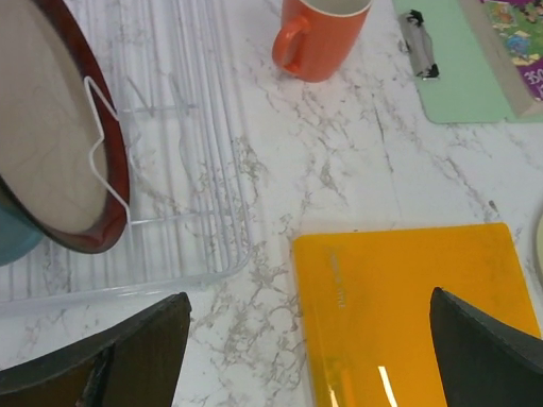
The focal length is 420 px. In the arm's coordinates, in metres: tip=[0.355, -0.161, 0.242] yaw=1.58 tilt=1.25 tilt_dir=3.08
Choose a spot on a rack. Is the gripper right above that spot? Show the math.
Rack: at (162, 50)
Spot straight below the gripper: (258, 364)
Gap right in the picture ≈ -0.115 m
Gap up in the picture ≈ 0.312 m
Picture right, in the arm's axes = (cos(yaw), sin(yaw)) = (cos(1.58), sin(1.58)) = (-0.009, 1.000)
Picture up, in the arm's axes = (-sin(yaw), cos(yaw)) = (-1.000, -0.009)
Move = gap right · picture right + gap up · picture up = -0.115 · (-0.009, 1.000) + 0.312 · (-1.000, -0.009) = (-0.311, -0.118) m
New position = tip + move = (0.355, -0.161) + (-0.311, -0.118) = (0.044, -0.279) m
Length of the move = √((-0.311)² + (-0.118)²) = 0.333 m
Lined up (within 0.02 m)? 0.333 ≥ 0.02, so no
